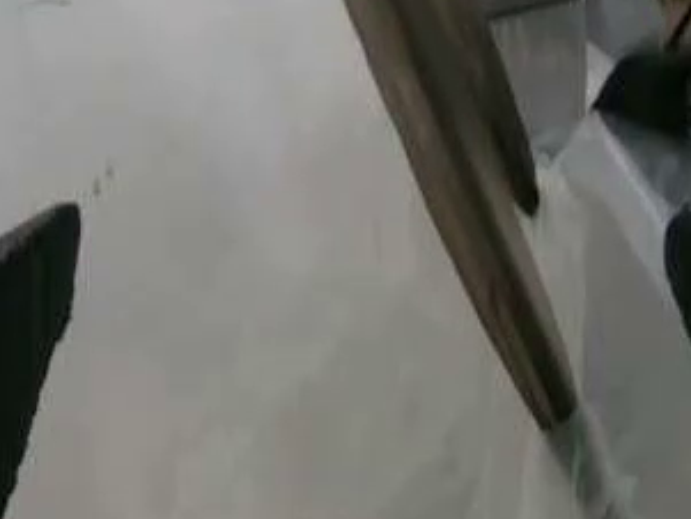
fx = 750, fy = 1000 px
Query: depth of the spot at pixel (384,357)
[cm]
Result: 64.9
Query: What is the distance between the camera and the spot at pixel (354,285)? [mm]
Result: 597
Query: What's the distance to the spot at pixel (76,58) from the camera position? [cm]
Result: 39.0
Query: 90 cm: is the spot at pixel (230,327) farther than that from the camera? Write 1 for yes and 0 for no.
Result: 0
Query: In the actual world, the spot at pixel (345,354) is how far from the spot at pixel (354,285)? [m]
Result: 0.046
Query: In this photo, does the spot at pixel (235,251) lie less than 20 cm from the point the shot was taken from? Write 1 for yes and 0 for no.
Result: 0
